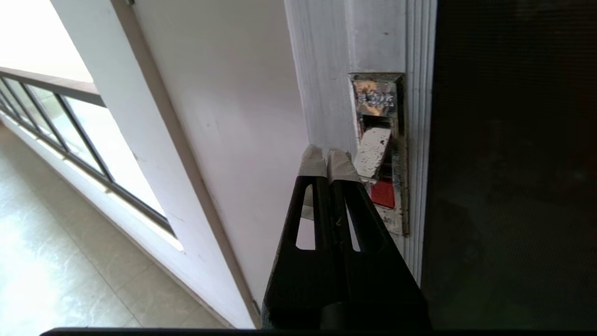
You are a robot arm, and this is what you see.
Of the point at x=68, y=310 and the point at x=43, y=144, the camera is closer to the point at x=68, y=310.
A string stretched from the point at x=134, y=19 to the point at x=210, y=235 would measure 664 millimeters.
Measured from the camera, the point at x=172, y=106 is 796 millimeters away.
For the point at x=27, y=298 versus the point at x=210, y=235, the deeper object is the point at x=27, y=298.
The distance from the camera to the point at x=134, y=19 is 683 millimeters.
